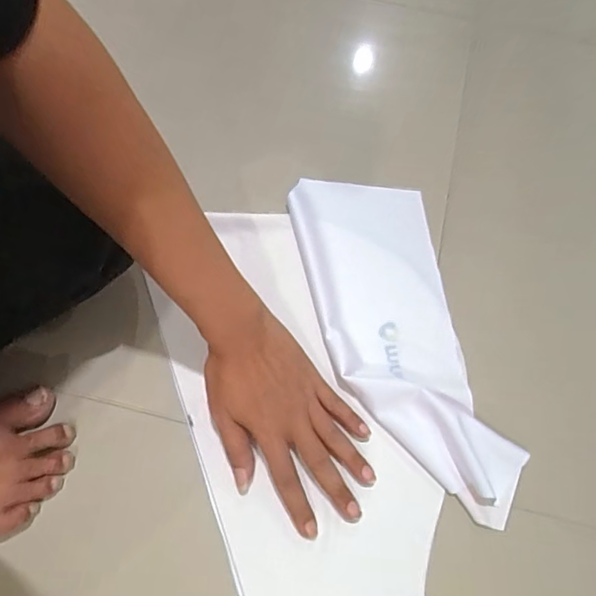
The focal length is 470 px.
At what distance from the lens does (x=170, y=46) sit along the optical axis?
2.724 feet

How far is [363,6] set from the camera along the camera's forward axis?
26.41 inches

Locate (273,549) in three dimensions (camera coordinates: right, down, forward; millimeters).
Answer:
(-21, 214, 402)

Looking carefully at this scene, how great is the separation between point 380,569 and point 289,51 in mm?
728

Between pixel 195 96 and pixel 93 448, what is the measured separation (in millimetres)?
696

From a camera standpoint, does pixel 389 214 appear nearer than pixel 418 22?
Yes

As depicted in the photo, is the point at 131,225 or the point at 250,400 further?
the point at 250,400

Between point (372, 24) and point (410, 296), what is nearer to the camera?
point (410, 296)

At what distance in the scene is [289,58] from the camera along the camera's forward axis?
2.527ft

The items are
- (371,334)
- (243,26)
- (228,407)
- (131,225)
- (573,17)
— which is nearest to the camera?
(131,225)

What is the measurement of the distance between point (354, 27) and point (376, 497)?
0.642 meters

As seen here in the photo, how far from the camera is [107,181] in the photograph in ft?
0.978

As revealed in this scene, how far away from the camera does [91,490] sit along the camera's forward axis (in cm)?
42.5

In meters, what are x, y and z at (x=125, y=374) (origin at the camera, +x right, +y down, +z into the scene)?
(-0.166, 0.074, 0.453)

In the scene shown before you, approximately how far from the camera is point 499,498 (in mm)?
407

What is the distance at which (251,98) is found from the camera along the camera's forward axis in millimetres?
859

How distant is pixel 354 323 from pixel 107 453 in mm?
263

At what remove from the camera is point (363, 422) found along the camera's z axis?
0.429m

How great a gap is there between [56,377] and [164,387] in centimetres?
10.0

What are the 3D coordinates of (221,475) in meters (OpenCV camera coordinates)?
(-0.068, 0.159, 0.423)

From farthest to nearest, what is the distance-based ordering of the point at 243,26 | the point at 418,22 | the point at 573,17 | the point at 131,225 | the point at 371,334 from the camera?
1. the point at 573,17
2. the point at 243,26
3. the point at 418,22
4. the point at 371,334
5. the point at 131,225

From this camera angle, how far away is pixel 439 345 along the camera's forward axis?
1.528 ft

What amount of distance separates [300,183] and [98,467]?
35.3cm
